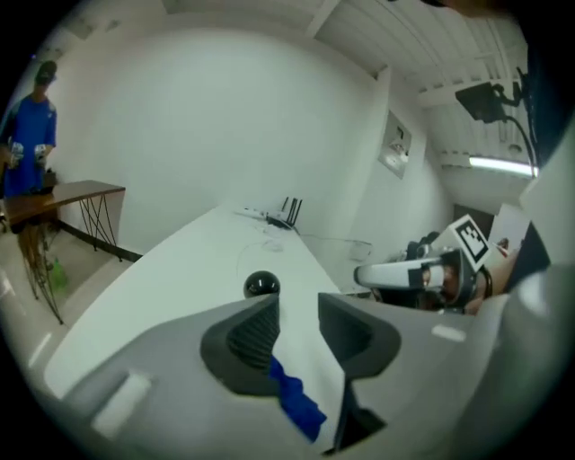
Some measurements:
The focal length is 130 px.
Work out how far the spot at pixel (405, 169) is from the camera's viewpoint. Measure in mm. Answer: The distance between the lens and the spot at pixel (405, 169) is 1130 millimetres.
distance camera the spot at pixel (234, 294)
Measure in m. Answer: In camera coordinates, the spot at pixel (234, 294) has a depth of 0.27 metres.
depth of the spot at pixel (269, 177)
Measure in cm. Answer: The depth of the spot at pixel (269, 177) is 104 centimetres.
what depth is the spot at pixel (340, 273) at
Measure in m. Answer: Seen from the camera, the spot at pixel (340, 273) lies at a depth of 1.30 metres.
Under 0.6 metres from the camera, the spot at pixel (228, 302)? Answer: yes
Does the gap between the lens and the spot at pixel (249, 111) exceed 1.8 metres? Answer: no
